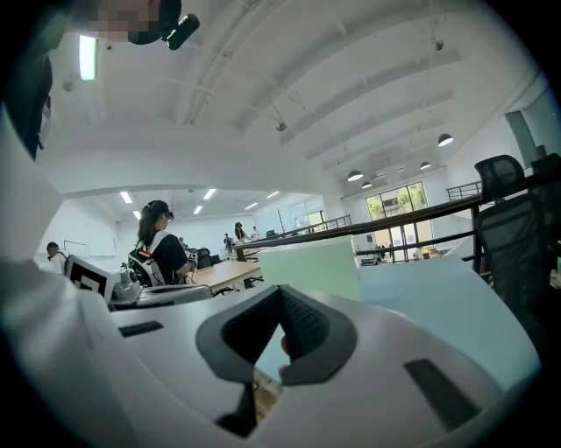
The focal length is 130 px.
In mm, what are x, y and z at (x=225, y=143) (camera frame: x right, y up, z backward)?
(-1195, 1697, -2576)

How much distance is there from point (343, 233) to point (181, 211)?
7.193m

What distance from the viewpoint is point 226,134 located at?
2.552 m

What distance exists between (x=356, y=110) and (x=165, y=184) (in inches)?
189.07

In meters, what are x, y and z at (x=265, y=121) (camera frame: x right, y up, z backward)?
(-0.357, 2.464, -2.818)

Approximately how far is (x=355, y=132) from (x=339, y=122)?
75.2 cm

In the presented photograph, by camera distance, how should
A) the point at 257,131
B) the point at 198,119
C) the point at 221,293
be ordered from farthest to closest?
the point at 257,131
the point at 221,293
the point at 198,119

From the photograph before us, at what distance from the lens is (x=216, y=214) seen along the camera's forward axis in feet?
21.055

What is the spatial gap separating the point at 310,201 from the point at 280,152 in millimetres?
2765

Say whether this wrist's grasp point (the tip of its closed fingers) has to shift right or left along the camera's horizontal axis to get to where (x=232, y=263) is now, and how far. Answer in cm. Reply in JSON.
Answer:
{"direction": "left", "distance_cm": 77.9}

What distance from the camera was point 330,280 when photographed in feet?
0.849

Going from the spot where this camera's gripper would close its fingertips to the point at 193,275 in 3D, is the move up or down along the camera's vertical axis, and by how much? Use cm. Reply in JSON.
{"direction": "down", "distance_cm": 75.7}

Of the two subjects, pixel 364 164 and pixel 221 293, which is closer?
pixel 221 293

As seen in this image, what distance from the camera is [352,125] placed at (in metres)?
3.383

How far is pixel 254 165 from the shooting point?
3119 mm

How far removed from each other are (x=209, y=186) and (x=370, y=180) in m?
7.096

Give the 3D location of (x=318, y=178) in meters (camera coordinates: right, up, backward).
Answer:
(1.676, 1.813, -5.398)

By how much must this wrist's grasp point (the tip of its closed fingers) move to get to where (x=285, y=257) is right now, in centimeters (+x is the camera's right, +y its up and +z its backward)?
(2.1, -3.8, -20.5)

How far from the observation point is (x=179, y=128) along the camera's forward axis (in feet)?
5.946

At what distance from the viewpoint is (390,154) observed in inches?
186.48

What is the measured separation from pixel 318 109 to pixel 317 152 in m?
1.940

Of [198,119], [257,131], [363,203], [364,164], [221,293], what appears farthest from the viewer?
[363,203]

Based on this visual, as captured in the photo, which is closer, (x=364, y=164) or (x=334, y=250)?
(x=334, y=250)

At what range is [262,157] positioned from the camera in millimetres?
3360

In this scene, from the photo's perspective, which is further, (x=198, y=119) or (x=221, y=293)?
(x=221, y=293)

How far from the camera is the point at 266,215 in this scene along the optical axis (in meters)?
6.213

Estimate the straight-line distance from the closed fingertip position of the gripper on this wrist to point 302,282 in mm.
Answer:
217
